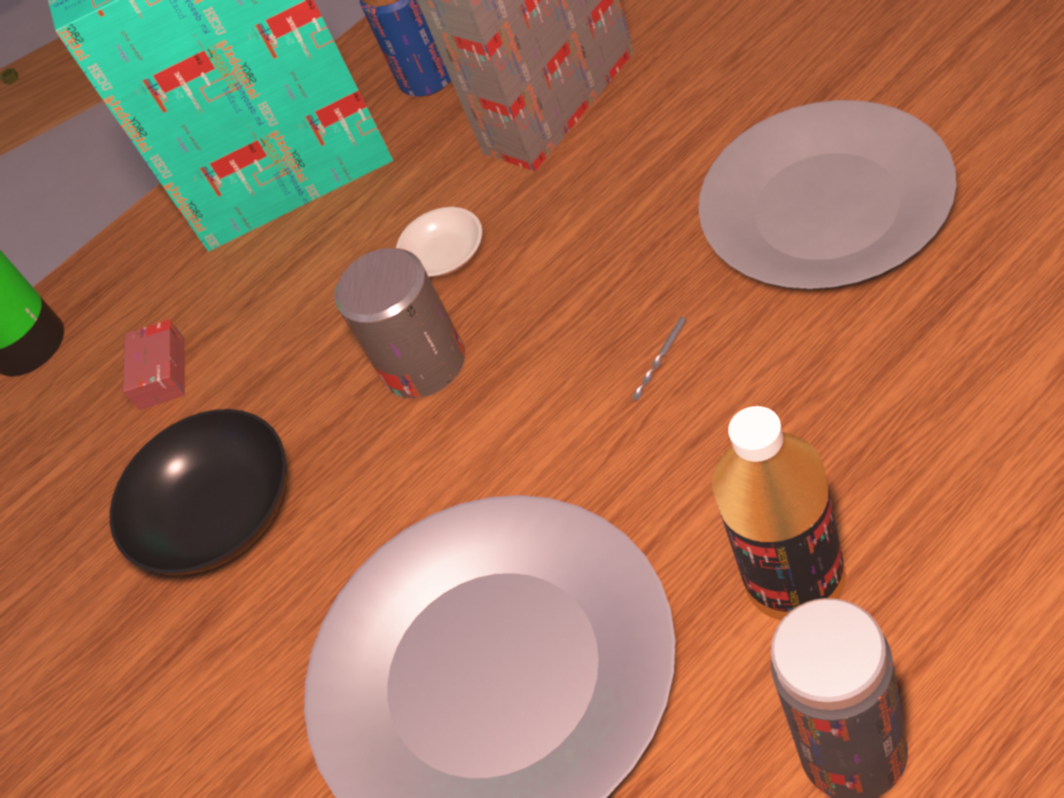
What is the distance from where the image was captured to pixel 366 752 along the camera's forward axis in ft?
3.137

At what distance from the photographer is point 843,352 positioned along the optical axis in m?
1.052

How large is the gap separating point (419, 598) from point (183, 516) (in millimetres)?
235

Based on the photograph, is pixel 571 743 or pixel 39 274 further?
pixel 39 274

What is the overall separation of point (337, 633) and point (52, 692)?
0.794ft

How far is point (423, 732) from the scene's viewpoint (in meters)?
0.961

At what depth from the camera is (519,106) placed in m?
1.207

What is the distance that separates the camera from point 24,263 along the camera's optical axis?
8.747ft

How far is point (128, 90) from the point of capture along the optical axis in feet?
3.841

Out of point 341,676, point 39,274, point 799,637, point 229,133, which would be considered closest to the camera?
point 799,637

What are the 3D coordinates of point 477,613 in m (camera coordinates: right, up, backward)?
(-0.039, -0.154, -1.004)

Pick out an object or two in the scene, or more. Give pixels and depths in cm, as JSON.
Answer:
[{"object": "bowl", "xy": [442, 239], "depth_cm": 123.6}, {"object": "plate", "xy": [492, 658], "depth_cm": 98.0}]

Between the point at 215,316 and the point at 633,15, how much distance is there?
0.493 m

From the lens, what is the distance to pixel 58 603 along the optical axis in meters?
1.122

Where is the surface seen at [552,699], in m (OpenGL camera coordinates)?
(0.014, -0.204, -0.949)

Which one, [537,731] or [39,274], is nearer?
[537,731]

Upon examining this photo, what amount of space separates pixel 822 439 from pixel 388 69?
64.1 cm

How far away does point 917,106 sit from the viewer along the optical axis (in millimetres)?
1177
